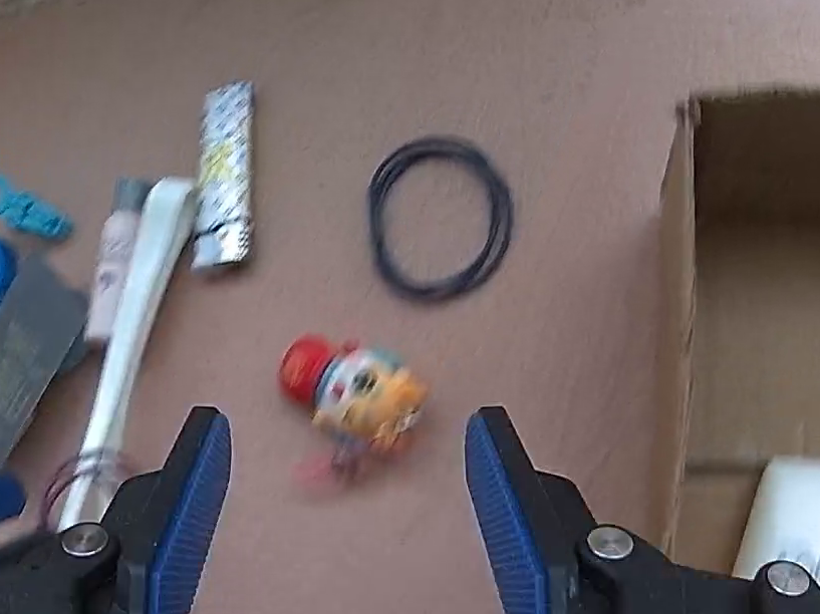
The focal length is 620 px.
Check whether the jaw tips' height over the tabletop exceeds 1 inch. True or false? True.
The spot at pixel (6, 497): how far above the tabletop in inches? 2
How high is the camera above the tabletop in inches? 8
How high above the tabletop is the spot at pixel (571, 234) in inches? 0
